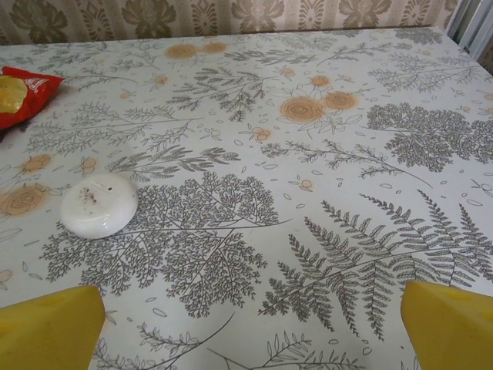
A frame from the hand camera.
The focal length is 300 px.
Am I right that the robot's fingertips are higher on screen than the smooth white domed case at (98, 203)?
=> no
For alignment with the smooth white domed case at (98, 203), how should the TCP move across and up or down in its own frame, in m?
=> 0.096 left / 0.020 down
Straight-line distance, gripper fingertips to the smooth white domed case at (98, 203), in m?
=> 0.140
